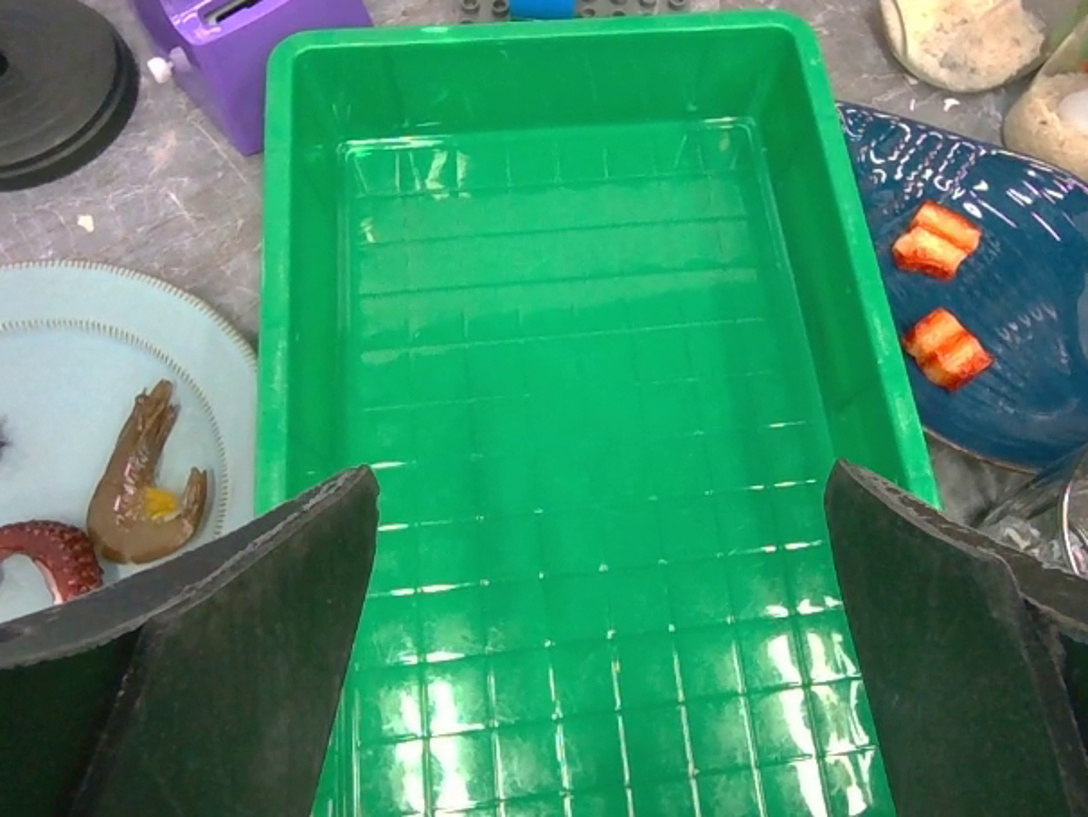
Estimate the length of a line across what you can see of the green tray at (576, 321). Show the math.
Actual size ~ 24.5 cm
Edge pixels: (262, 419), (915, 412)
Apparent size = sqrt((915 - 262)**2 + (419 - 412)**2) = 653 px
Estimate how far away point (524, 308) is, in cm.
36.5
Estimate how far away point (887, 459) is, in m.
0.302
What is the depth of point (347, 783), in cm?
29.2
